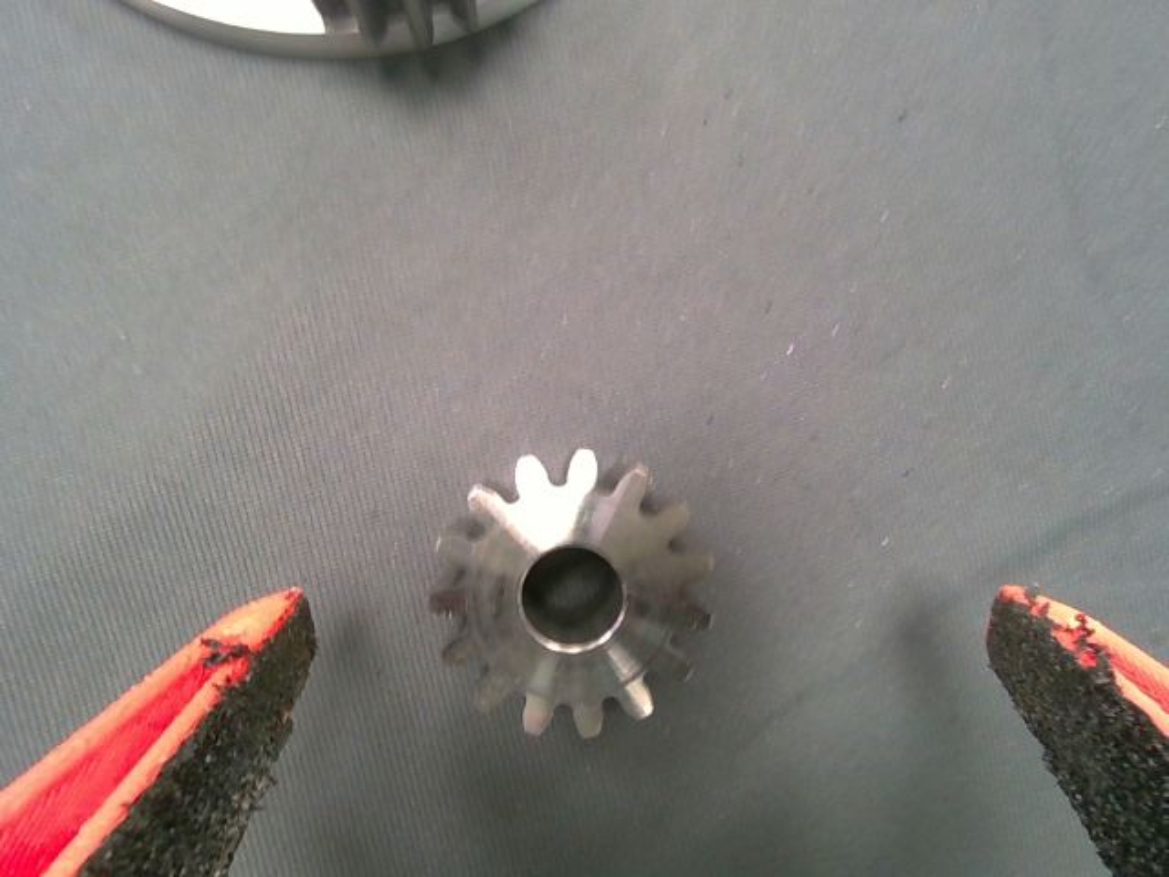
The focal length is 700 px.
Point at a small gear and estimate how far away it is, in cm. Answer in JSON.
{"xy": [570, 576], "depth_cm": 11.4}
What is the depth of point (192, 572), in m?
0.117
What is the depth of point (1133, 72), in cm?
12.9
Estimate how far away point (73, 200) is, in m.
0.115
